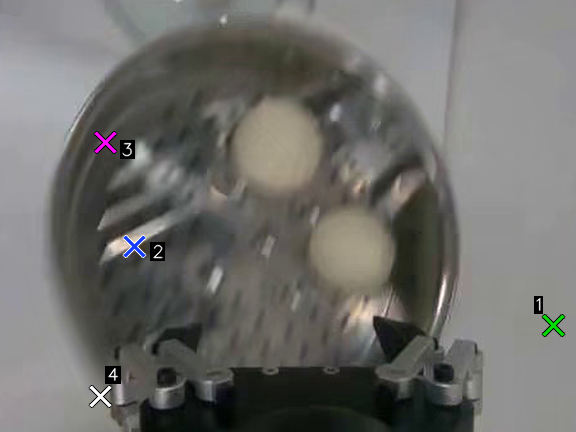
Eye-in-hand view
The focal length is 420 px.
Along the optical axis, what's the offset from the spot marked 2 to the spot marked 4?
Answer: 104 millimeters
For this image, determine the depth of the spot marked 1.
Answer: 600 millimeters
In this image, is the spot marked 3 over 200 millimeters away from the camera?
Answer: yes
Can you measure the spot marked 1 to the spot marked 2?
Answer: 584 millimeters
